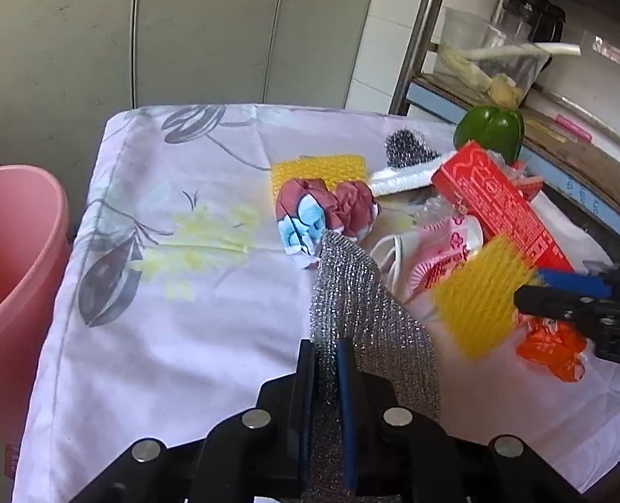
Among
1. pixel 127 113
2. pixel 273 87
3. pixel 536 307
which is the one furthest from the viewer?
pixel 273 87

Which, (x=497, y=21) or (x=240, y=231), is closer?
(x=240, y=231)

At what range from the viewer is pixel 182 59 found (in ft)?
2.42

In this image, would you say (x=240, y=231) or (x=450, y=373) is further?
(x=240, y=231)

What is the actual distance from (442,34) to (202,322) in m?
0.67

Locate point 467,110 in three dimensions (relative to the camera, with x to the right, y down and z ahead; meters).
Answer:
(0.271, -0.249, 0.544)

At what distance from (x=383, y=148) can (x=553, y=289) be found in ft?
0.88

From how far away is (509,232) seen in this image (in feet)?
0.76

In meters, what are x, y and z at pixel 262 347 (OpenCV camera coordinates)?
(-0.025, 0.051, 0.184)

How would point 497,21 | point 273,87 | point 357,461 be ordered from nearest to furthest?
point 357,461
point 497,21
point 273,87

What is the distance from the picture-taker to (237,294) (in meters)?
0.21

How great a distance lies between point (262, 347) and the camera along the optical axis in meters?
0.18

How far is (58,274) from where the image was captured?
0.20m

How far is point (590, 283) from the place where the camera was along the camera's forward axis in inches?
7.17

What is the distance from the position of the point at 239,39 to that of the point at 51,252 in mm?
823

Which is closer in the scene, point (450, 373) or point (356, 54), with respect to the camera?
point (450, 373)

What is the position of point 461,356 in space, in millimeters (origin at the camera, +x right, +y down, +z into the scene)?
(92, 64, 198)

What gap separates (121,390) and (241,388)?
0.06 metres

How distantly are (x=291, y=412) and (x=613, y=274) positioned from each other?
9.40 inches

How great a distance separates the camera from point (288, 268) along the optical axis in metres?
0.23

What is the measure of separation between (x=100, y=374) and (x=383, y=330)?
0.14 m

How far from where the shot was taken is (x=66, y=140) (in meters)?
0.65

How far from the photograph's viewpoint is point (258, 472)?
67mm
